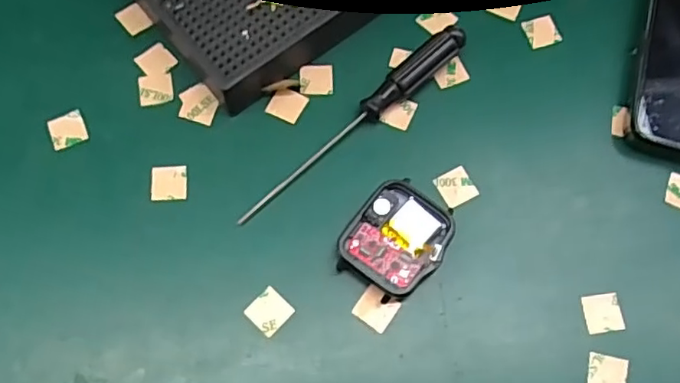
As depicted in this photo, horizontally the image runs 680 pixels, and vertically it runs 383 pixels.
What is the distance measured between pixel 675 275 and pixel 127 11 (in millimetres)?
278

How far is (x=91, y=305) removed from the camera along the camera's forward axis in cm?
24.9

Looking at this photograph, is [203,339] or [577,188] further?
[577,188]

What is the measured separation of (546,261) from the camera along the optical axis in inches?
10.19

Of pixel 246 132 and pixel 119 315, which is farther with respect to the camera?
pixel 246 132

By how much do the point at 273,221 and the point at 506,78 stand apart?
12.9cm

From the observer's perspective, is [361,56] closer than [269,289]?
No

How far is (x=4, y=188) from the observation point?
0.27 metres

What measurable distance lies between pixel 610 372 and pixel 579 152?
0.10 metres

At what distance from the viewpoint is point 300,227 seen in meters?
0.26

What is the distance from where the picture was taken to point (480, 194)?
0.876ft

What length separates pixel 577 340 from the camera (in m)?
0.25

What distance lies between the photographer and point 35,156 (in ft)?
0.90

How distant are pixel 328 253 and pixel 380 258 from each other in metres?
0.02

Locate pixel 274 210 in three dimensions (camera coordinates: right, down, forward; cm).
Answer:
(-2.9, 0.8, 26.3)

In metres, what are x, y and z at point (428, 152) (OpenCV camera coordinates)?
(0.040, -0.018, 0.273)

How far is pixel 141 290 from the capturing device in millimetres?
251

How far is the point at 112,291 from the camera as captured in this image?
25.1 centimetres

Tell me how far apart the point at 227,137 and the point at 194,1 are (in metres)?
0.07

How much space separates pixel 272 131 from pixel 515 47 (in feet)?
0.41

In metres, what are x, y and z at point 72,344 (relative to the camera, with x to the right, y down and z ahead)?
(-0.108, 0.062, 0.244)
